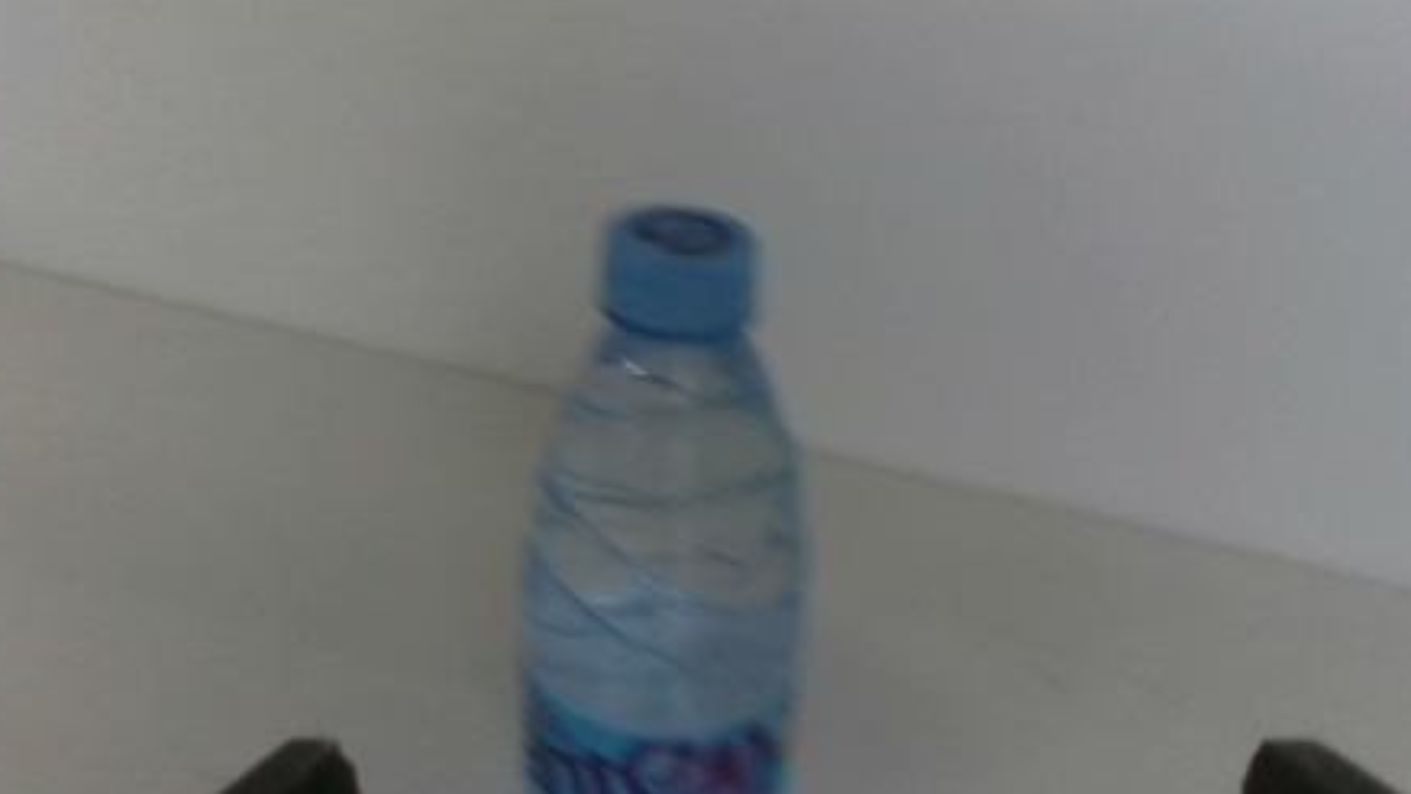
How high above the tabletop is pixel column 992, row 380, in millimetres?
47 mm.

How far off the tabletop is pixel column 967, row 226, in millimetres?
102 mm.

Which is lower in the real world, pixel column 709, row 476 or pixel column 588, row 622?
Pixel column 588, row 622.

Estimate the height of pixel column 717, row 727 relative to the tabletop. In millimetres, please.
60 mm.

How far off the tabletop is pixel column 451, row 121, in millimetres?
101 mm.

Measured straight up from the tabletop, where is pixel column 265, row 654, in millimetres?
0 mm.

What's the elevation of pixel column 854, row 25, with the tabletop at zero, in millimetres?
161 mm.

